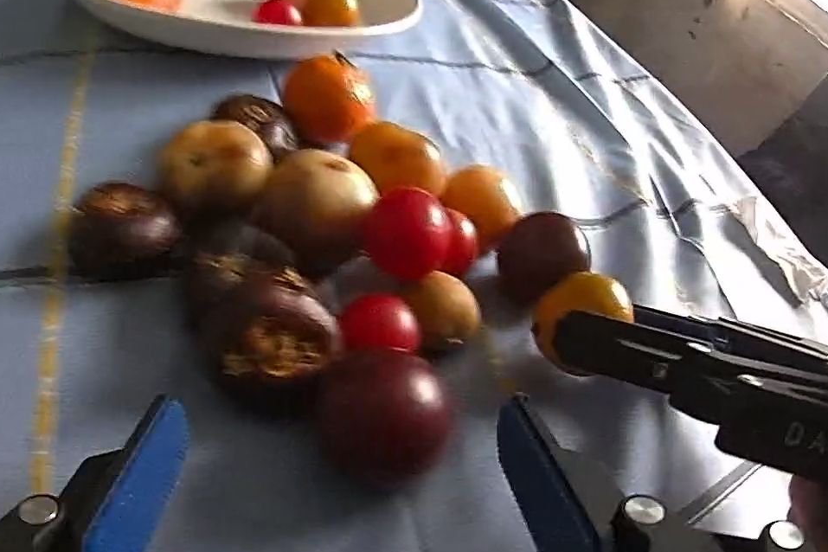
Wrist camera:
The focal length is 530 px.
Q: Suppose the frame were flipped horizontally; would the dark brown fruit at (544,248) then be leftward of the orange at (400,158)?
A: Yes.
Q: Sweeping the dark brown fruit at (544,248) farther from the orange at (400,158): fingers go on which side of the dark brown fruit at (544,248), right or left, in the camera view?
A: Left.
